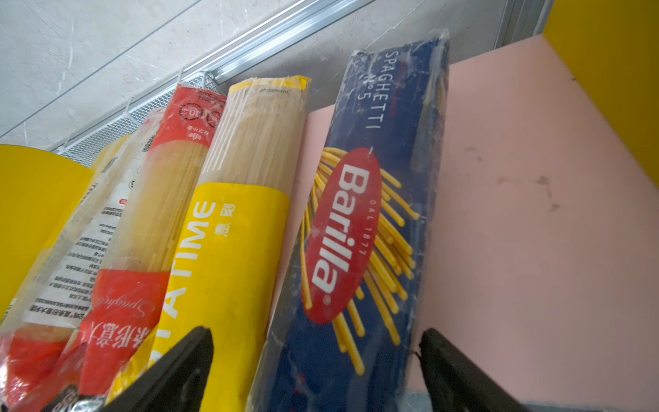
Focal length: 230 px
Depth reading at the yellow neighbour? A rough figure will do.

144 mm.

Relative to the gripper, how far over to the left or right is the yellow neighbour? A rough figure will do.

Left by 53 mm.

